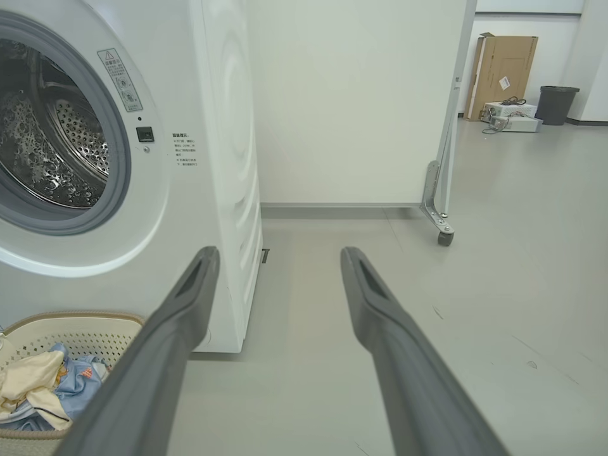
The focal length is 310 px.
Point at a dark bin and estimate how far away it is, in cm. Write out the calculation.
Position in the image: (555, 104)
Edge pixels: (538, 101), (570, 108)
Span in the image = sqrt((570 - 538)^2 + (108 - 101)^2) = 33 px
True span ≈ 23.1 cm
Distance = focal length * true span / span in the image = 310 * 23.1 / 33 = 217.0 cm
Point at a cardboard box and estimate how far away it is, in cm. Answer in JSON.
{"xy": [501, 73], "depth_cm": 238.7}
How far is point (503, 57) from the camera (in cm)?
233.2
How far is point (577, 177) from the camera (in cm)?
141.5
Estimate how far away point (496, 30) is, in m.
2.307
